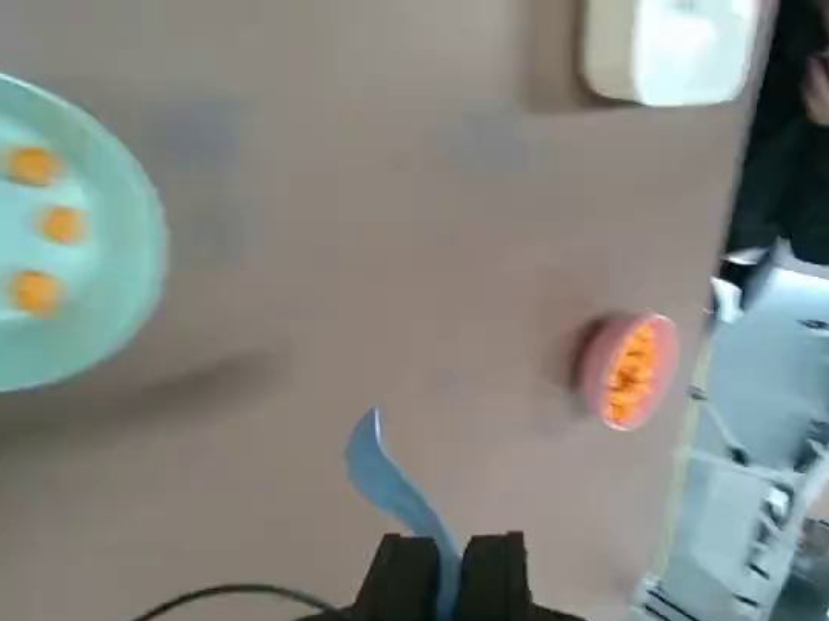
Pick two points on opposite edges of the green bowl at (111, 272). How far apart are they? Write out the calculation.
Actual size ~ 10.5 cm
Edge pixels: (79, 109), (79, 371)
Size in the image = 371 - 109 = 262 px
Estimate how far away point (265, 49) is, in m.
0.313
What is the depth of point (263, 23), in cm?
30.8
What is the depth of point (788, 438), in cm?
542.7
